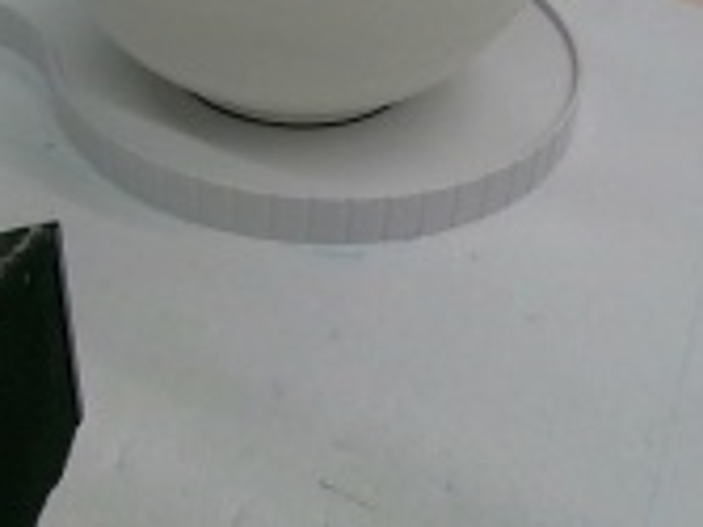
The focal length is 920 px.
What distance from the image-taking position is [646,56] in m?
0.332

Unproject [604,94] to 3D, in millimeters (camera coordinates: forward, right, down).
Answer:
(311, 84, -55)

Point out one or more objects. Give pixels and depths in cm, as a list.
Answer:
- bowl (300, 23): 20.8 cm

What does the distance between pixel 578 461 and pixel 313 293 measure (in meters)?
0.076

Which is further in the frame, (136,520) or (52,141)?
(52,141)

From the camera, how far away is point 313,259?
0.240 m

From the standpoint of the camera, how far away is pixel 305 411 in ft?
0.667

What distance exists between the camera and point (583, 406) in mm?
211

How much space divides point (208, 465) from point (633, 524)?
0.090 m

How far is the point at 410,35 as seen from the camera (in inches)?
8.62

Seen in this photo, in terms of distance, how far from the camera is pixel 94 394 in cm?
20.2

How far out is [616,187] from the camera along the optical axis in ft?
0.899

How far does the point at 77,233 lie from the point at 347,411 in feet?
0.292

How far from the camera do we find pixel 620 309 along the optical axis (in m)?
0.236

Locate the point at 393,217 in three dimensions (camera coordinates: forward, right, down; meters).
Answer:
(0.244, 0.011, -0.012)

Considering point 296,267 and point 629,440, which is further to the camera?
point 296,267

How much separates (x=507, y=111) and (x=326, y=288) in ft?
0.277

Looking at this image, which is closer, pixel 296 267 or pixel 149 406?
pixel 149 406
